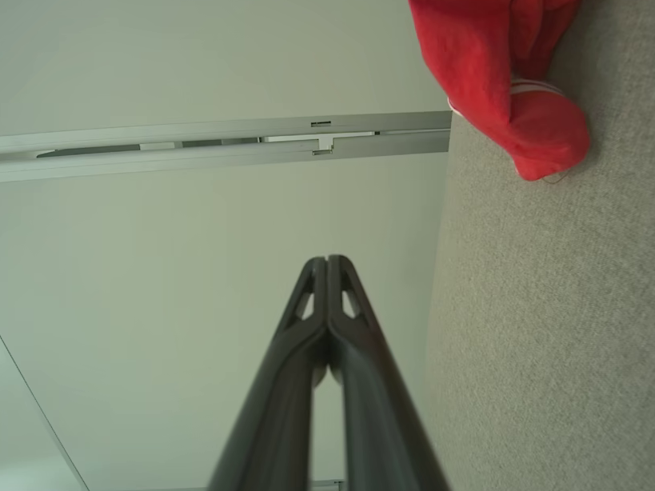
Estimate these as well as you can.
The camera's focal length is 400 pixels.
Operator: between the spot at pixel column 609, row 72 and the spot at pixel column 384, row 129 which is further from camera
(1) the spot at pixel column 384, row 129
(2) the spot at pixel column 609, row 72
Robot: (1)
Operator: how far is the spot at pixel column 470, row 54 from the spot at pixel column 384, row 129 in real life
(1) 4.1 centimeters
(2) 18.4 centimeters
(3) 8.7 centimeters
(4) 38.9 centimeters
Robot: (4)
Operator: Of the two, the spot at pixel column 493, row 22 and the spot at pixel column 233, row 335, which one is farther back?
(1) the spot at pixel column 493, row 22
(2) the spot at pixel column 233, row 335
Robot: (2)
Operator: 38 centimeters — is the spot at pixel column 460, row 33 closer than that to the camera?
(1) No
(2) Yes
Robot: (2)
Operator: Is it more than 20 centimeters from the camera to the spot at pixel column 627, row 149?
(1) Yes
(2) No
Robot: (2)
